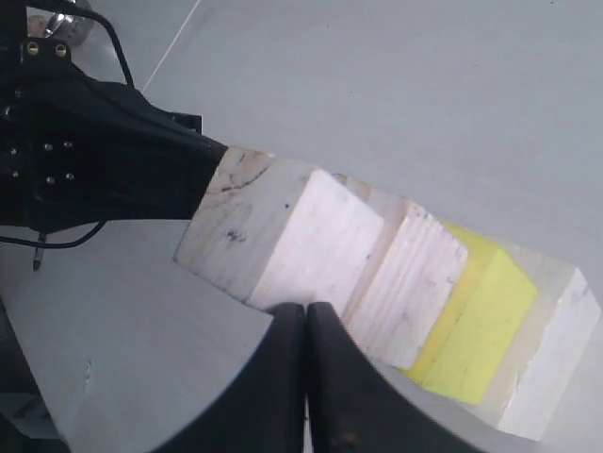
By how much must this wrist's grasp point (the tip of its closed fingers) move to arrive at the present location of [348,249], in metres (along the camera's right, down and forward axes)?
(0.012, -0.021, 0.016)

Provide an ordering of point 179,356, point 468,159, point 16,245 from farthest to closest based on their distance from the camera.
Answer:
point 16,245
point 179,356
point 468,159

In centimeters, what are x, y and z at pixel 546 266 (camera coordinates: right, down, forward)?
(11.4, 2.7, 21.7)

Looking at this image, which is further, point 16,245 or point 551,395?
point 16,245

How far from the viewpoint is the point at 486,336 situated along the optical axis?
7.54 inches

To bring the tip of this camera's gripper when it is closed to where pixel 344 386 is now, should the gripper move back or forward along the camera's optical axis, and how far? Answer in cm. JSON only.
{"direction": "back", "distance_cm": 4.2}

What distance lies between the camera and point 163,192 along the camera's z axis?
0.721ft

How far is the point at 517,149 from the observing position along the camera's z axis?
33.1 cm

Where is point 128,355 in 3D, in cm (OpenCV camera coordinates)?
(-18.4, 15.8, 50.3)

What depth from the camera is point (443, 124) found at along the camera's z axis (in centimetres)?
37.7

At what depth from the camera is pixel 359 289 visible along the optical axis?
143mm

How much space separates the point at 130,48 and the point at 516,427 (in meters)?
0.853

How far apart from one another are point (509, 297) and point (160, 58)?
2.309 feet

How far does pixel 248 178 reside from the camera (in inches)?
5.25

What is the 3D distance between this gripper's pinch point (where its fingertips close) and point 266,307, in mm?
13

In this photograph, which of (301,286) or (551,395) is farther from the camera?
(551,395)

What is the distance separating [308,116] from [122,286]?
0.995 ft

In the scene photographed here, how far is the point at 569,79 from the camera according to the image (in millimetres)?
330

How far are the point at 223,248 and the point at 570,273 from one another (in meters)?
0.166

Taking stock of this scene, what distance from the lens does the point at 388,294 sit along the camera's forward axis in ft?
0.486

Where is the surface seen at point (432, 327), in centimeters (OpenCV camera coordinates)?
(4.9, 4.4, 17.1)

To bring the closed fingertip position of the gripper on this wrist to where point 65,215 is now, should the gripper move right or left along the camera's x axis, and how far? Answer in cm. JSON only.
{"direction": "left", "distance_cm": 11.5}

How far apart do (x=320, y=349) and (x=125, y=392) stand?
1.508ft

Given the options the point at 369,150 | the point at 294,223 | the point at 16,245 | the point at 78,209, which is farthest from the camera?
the point at 16,245

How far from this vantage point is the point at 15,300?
723mm

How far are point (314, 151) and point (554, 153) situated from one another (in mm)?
212

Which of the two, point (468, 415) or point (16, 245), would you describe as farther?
point (16, 245)
